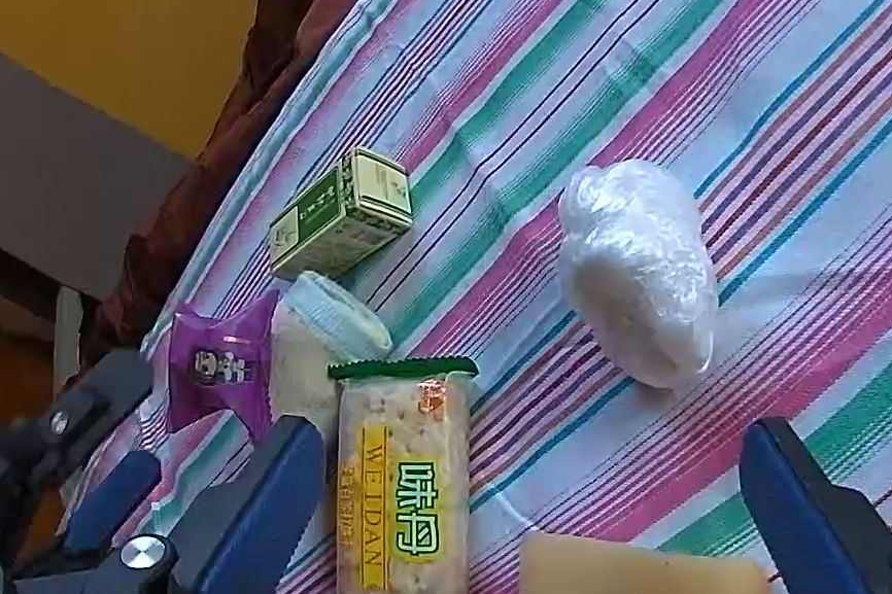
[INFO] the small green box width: 4.0 cm
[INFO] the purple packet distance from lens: 21.2 cm
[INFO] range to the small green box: 24.8 cm
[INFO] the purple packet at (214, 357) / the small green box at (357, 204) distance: 8.4 cm
